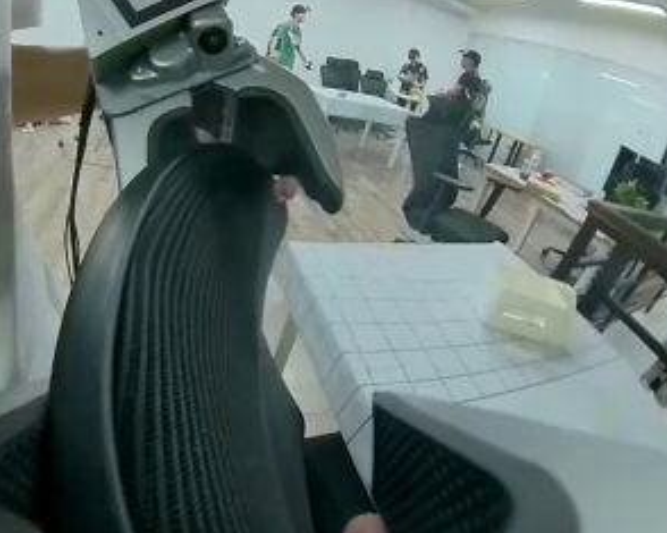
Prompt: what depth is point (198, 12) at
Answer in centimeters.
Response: Point (198, 12) sits about 14.7 centimeters away.

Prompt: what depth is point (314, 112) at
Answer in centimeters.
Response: Point (314, 112) sits about 20.9 centimeters away.

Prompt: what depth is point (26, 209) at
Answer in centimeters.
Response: Point (26, 209) sits about 157.6 centimeters away.

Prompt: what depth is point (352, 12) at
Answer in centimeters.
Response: Point (352, 12) sits about 475.4 centimeters away.

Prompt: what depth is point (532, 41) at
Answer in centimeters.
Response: Point (532, 41) sits about 491.1 centimeters away.

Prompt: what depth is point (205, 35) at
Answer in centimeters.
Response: Point (205, 35) sits about 15.8 centimeters away.

